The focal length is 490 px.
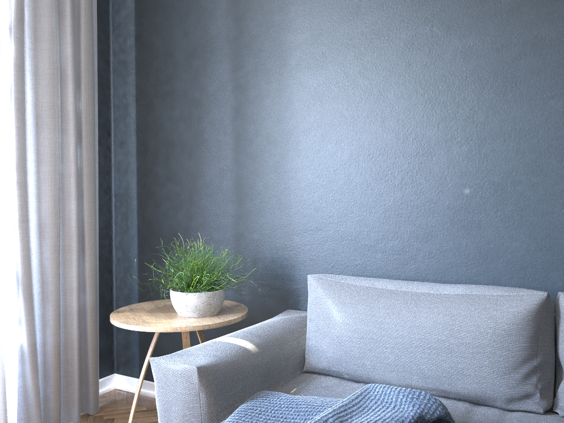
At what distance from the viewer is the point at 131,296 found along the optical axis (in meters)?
2.82

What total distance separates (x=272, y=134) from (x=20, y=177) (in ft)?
3.74

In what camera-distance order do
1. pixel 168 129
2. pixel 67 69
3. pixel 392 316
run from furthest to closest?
pixel 168 129 > pixel 67 69 > pixel 392 316

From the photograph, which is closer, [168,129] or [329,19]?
[329,19]

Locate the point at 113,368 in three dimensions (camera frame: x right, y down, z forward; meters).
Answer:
(-1.00, 0.89, 2.90)

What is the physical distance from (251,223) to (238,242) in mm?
122

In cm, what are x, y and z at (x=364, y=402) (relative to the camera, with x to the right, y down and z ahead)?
(25, 54, 145)

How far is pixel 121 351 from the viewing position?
287 centimetres

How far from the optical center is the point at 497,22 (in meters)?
1.87

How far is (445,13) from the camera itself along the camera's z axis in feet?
6.42

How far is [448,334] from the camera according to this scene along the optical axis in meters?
1.61

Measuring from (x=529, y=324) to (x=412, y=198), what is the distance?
689mm

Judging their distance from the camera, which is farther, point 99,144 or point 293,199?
point 99,144

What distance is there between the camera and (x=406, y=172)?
2.05 meters

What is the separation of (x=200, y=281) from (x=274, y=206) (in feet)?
1.80

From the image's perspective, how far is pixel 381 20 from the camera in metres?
2.08

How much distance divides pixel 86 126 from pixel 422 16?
1659mm

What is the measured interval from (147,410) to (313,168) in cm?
153

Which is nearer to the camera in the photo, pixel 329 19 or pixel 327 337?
pixel 327 337

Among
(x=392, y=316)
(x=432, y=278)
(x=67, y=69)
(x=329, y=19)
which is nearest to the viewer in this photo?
(x=392, y=316)

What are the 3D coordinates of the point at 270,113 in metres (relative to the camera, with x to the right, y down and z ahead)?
(-0.05, -0.51, 2.35)

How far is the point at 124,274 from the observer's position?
2843mm

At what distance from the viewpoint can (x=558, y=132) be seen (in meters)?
1.78
